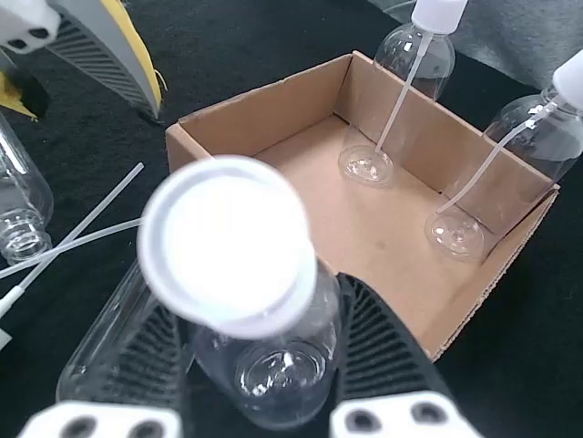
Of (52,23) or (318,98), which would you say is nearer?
(52,23)

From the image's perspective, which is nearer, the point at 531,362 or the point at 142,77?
the point at 142,77

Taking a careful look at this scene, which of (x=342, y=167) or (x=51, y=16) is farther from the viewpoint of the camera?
(x=342, y=167)

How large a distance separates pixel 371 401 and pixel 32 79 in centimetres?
17.6

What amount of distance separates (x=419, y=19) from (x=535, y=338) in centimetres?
17.4

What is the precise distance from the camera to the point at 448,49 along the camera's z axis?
212mm

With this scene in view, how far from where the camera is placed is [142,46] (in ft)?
0.482

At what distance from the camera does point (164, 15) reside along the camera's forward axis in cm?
33.5

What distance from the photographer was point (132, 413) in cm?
7.4

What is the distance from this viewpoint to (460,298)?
21.8 centimetres

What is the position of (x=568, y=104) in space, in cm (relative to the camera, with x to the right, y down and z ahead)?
(12.0, -4.7, 17.5)

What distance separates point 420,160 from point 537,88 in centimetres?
20.3

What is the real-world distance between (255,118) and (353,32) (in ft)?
0.609

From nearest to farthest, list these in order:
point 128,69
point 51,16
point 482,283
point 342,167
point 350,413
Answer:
point 350,413 → point 51,16 → point 128,69 → point 482,283 → point 342,167

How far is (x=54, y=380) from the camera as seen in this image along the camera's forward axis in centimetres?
16.6

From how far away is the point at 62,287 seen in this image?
0.621ft

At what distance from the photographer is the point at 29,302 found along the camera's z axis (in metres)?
0.183

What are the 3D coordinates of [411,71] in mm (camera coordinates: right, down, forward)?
(66, -76, 220)

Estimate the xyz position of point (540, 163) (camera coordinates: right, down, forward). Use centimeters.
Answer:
(12.2, -2.4, 19.9)

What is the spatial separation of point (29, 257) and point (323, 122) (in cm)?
20.2

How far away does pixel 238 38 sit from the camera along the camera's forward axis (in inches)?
13.15

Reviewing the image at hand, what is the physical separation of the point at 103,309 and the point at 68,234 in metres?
0.045

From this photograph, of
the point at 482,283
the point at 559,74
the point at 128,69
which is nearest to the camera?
the point at 128,69
